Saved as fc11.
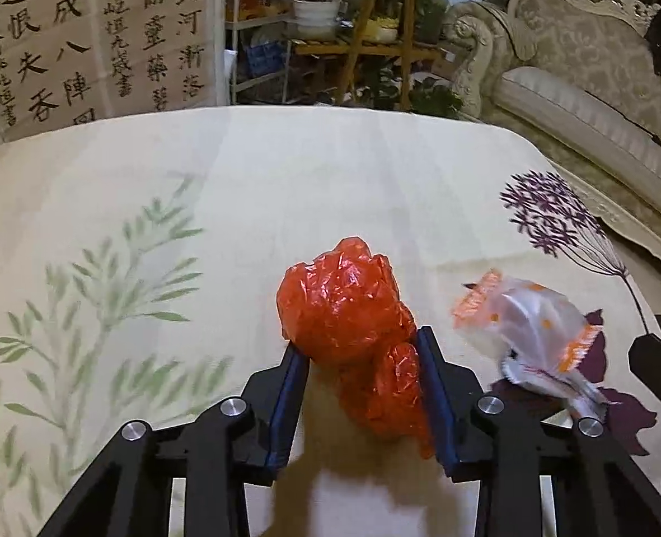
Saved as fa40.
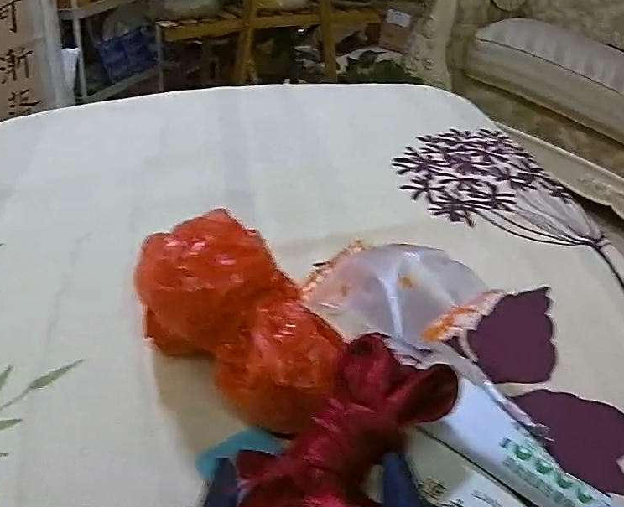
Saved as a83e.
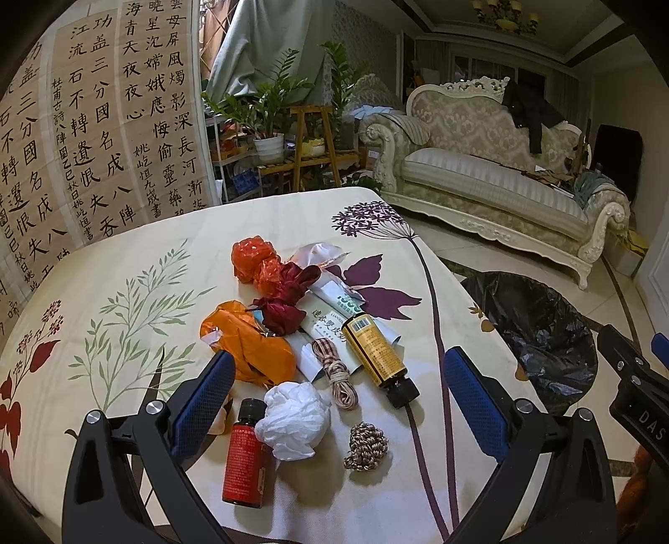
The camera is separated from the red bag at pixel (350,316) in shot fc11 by 10.4 cm.
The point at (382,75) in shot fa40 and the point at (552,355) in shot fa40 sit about 136.0 cm from each other.
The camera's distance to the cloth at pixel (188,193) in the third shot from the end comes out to 20.8 cm.
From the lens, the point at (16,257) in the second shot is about 20.8 cm away.
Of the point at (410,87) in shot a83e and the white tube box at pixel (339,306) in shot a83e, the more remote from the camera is the point at (410,87) in shot a83e.
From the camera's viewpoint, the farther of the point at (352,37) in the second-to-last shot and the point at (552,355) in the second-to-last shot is the point at (352,37) in the second-to-last shot.
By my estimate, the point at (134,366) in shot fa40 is 16.5 cm from the camera.
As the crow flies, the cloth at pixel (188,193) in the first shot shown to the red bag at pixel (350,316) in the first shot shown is 15.7 cm.
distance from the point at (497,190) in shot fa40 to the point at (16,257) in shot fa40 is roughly 24.4 cm
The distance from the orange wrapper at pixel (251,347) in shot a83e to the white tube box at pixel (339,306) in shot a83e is 8.4 cm.
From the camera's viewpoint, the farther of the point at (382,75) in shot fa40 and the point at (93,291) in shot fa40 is the point at (382,75) in shot fa40.
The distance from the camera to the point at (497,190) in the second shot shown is 26.7 cm.
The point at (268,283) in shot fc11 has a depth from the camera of 16.9 cm.
